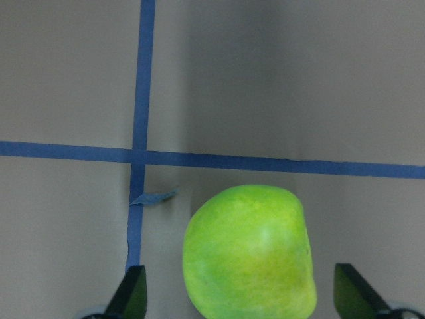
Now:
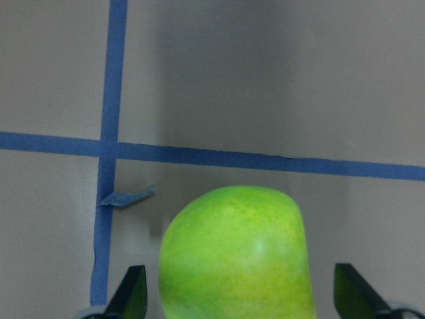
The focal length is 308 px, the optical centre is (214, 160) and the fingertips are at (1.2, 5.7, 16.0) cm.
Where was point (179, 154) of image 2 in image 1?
[199, 159]
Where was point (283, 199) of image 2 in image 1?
[285, 195]
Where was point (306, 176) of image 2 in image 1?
[310, 176]
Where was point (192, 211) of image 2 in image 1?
[209, 206]
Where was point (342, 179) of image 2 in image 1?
[344, 179]
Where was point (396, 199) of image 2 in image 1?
[394, 196]
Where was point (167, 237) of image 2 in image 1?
[188, 228]
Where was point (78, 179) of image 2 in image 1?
[114, 182]
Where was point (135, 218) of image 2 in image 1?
[162, 214]
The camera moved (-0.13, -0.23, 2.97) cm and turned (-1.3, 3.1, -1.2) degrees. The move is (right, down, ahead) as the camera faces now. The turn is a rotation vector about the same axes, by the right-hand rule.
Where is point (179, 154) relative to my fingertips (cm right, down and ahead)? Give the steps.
Same point in image 1: (199, 159)
Lens distortion: small
With the camera's turn undone = (199, 159) rotated by (1.3, -3.1, 1.2) degrees = (182, 151)
Disparity in x = 182 - 179 = 3 px, too small to triangulate
Depth ≈ 18.8 cm
Right of the camera = (x - centre x) × depth / focal length = (179 - 214) × 18.8 / 308 = -2.1 cm
Down from the camera = (y - centre y) × depth / focal length = (154 - 160) × 18.8 / 308 = -0.4 cm
From the fingertips = (right, down, depth) - fingertips = (-2.1, -0.4, 18.8) - (1.2, 5.7, 16.0) = (-3.3, -6.1, 2.8) cm
If I closed now, would that point be between the fingertips? no
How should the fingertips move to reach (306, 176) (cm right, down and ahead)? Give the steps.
Same point in image 1: (310, 176)
Lens distortion: small
With the camera's turn undone = (310, 176) rotated by (1.3, -3.1, 1.2) degrees = (292, 171)
Disparity in x = 292 - 306 = -14 px
Pixels from centre = 292 - 214 = 78 px
Depth = (focal length × move right - pixels from centre × move ahead) / disparity = (308 × (-0.13) - 78 × 2.97) / (-14) = (-40.04 - 231.66) / (-14) = -271.7 / (-14) = 19.4 cm
Right of the camera = (x - centre x) × depth / focal length = (306 - 214) × 19.4 / 308 = 5.8 cm
Down from the camera = (y - centre y) × depth / focal length = (176 - 160) × 19.4 / 308 = 1.0 cm
From the fingertips = (right, down, depth) - fingertips = (5.8, 1.0, 19.4) - (1.2, 5.7, 16.0) = (4.6, -4.7, 3.4) cm
If I closed now, would that point be between the fingertips? no
